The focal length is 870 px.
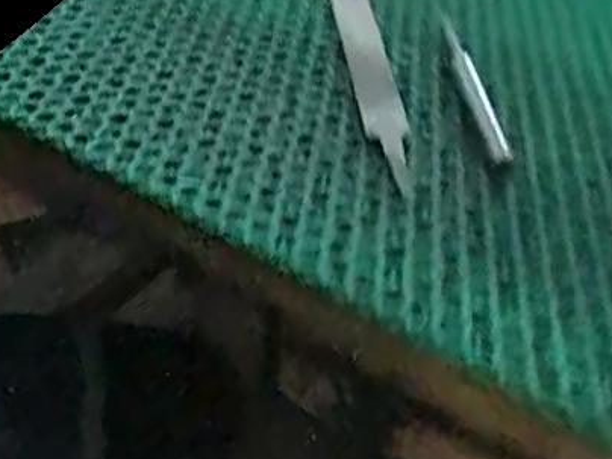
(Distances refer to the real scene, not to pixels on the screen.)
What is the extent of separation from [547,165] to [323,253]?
0.355ft

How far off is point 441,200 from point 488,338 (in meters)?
0.077

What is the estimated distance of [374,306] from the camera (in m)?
0.296

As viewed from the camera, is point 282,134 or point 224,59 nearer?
point 282,134

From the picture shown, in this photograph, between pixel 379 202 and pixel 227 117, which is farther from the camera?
pixel 227 117

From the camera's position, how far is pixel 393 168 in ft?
1.156

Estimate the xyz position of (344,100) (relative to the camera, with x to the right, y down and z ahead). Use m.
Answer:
(0.017, -0.058, 0.396)

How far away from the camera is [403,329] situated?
11.47 inches

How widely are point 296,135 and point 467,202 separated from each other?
0.080 meters

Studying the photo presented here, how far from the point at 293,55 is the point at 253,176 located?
0.099 metres

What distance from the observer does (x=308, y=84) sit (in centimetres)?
40.8

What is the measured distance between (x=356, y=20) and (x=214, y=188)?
0.150 m

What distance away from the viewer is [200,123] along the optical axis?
14.90 inches

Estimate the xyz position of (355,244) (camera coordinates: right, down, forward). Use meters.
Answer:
(0.018, 0.006, 0.323)

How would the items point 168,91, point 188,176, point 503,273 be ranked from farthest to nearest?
point 168,91
point 188,176
point 503,273

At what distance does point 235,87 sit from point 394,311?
0.156 metres

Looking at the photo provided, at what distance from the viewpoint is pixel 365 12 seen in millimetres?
451

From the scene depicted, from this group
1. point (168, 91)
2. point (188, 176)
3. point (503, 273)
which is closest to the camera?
point (503, 273)

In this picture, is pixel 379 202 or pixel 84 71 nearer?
pixel 379 202

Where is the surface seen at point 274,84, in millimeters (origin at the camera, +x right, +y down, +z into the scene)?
(-14, -67, 407)

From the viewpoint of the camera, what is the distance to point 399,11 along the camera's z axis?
468 mm

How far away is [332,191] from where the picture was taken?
1.132 feet

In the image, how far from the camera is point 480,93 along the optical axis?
388mm
